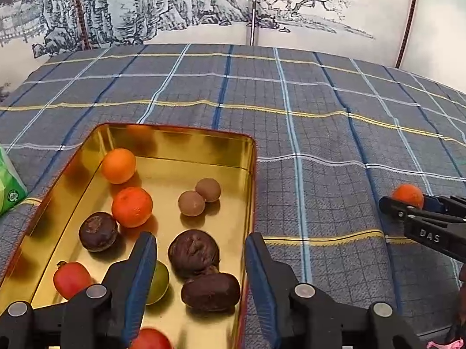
**Question:** To crop the green fruit at 162,277 out of the photo while keeping the orange at 132,206, which edge should you trim from: bottom or top?
**Answer:** bottom

**Question:** Suppose the green fruit at 162,277 and a cup placed at the exact middle of the image trade positions. Which way does the green fruit at 162,277 travel, left or right?
**Answer:** right

